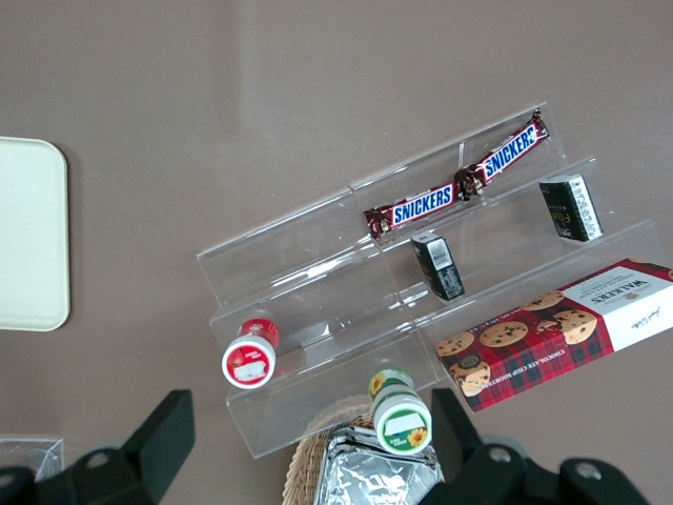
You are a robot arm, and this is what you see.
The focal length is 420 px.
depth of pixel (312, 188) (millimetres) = 574
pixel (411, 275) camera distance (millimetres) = 600
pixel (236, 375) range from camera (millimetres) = 393
